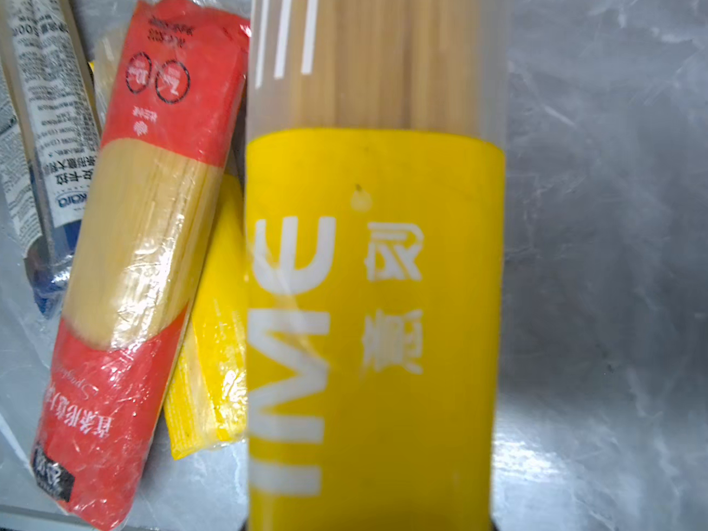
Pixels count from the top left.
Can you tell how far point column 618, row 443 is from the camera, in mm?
around 196mm
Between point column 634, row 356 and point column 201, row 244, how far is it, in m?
around 0.244m
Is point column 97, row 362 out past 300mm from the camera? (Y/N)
N
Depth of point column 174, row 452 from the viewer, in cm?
around 23.1cm
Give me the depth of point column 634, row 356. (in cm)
around 19.6cm
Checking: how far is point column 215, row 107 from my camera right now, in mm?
around 189mm
